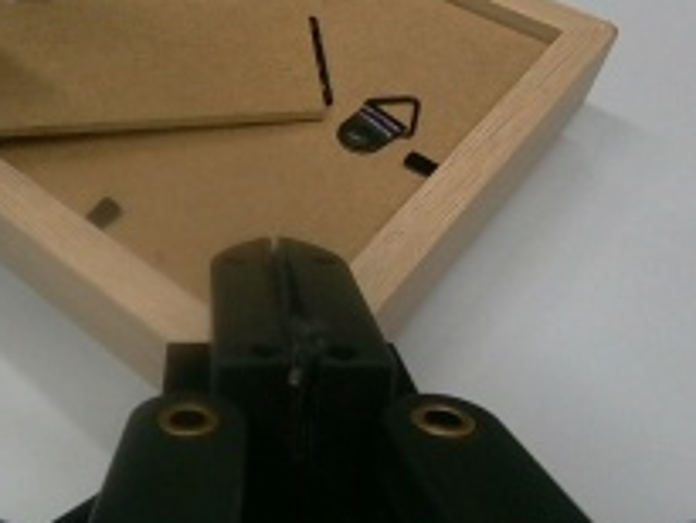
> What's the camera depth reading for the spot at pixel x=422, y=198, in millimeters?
134
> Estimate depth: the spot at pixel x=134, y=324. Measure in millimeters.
119
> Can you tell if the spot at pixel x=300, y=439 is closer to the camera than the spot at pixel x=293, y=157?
yep
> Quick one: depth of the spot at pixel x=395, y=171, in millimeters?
143
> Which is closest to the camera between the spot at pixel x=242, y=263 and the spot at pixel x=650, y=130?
spot at pixel x=242, y=263
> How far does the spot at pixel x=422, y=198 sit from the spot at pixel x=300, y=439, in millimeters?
68
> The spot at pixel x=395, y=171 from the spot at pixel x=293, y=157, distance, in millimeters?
19
